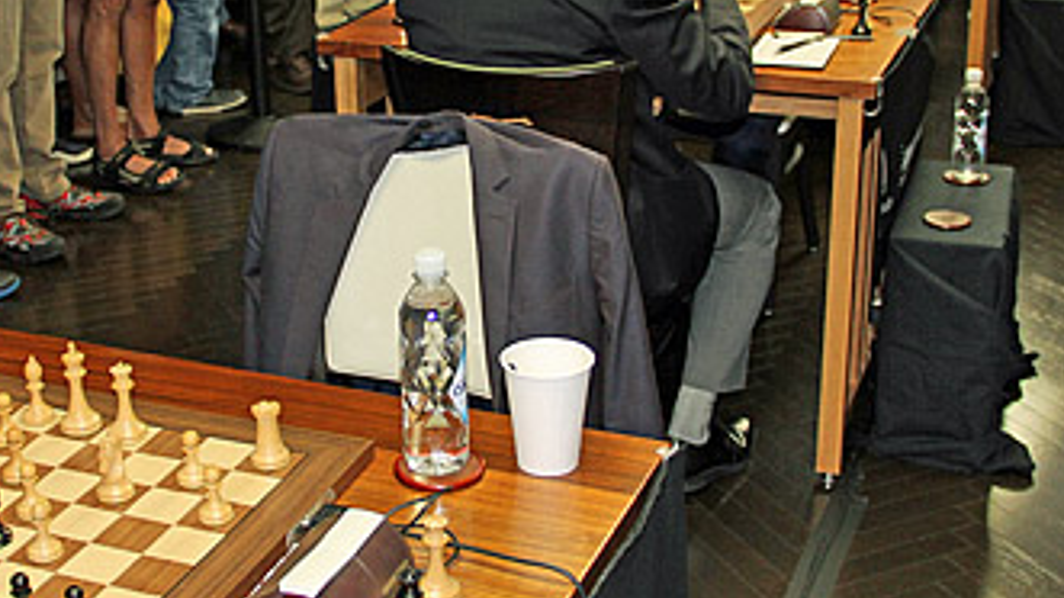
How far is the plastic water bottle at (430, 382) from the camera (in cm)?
216.8
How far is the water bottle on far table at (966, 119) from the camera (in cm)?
425.4
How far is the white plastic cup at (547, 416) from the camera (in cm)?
213.5
